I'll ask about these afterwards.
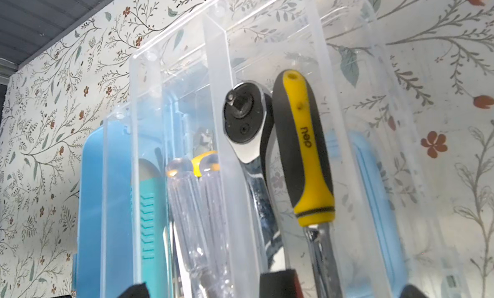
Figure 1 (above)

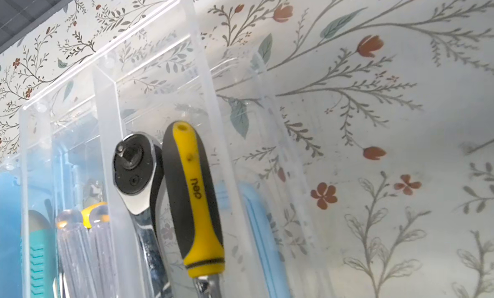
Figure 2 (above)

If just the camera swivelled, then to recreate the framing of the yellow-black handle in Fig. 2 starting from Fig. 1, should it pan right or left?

right

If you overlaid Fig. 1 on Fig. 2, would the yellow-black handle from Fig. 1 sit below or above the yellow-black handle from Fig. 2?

above

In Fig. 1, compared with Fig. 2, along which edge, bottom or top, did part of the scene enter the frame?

bottom

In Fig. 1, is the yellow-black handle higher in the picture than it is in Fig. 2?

yes

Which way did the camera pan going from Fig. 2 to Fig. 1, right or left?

left

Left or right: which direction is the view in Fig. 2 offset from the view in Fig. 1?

right

